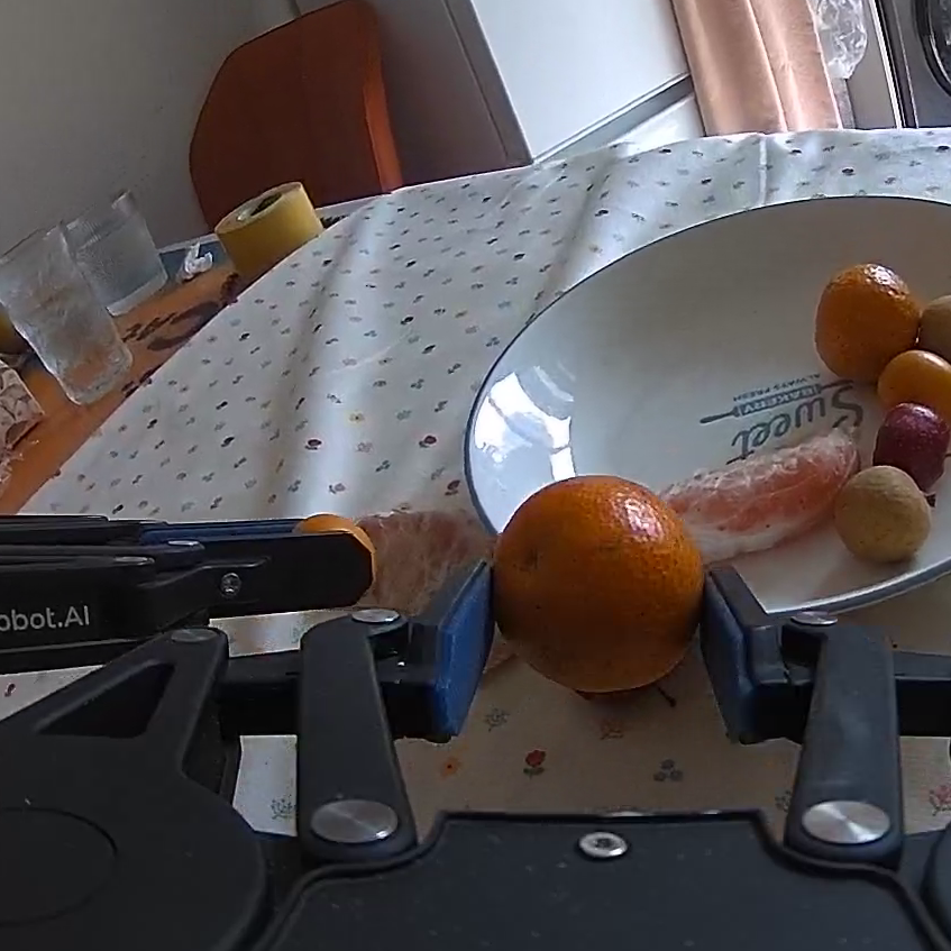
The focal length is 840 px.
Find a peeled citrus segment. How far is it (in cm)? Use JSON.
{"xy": [764, 494], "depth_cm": 22.5}
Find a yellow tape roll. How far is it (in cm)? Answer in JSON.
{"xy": [264, 228], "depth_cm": 59.6}
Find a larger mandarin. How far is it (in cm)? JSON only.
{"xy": [597, 582], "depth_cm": 12.4}
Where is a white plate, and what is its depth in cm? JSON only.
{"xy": [691, 267], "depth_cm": 33.7}
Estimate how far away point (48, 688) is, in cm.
28.8
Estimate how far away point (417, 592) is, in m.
0.258
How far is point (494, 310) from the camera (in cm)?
42.9
